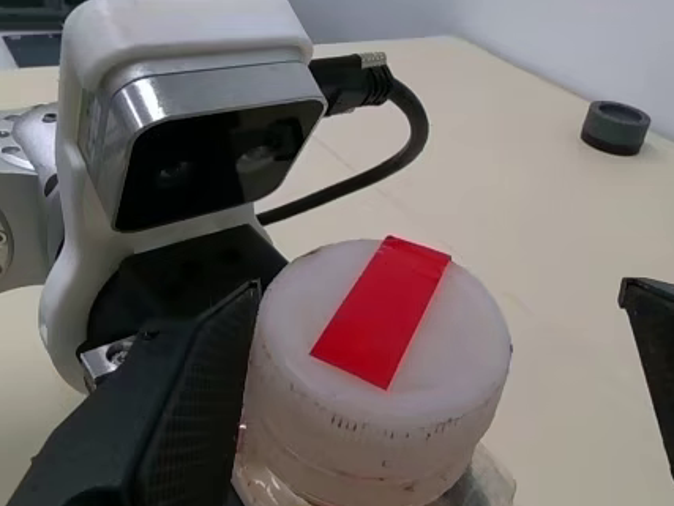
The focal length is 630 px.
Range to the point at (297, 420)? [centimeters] 8.8
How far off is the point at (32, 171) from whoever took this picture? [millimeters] 178
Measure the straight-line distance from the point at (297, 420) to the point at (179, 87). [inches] 2.3
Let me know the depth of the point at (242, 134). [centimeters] 11.9
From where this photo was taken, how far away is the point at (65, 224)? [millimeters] 146
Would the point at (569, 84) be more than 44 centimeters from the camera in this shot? yes
